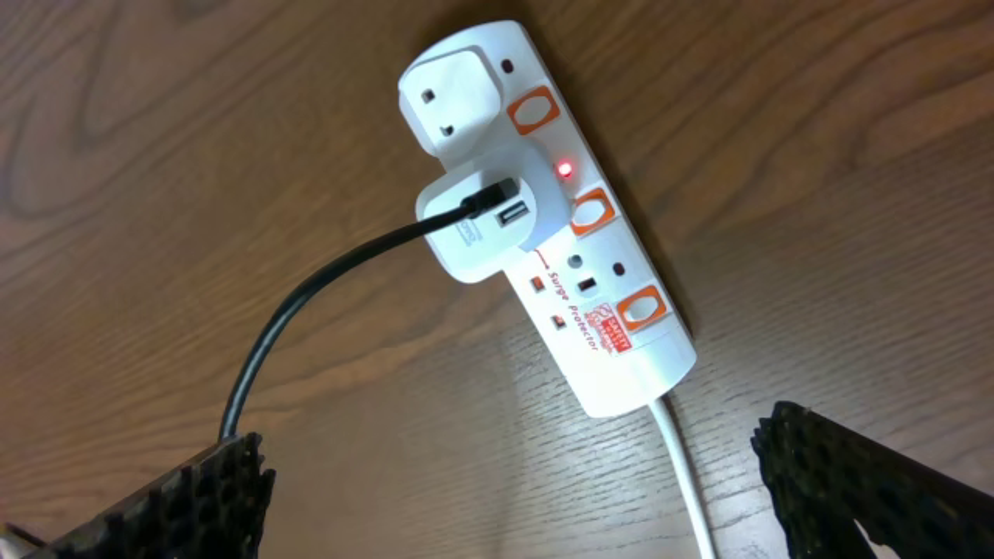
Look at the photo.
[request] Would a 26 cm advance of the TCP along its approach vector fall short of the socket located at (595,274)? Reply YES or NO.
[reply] NO
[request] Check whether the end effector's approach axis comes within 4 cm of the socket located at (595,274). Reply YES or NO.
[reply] NO
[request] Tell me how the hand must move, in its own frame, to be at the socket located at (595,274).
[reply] right 4.9 cm, down 2.9 cm, forward 15.3 cm
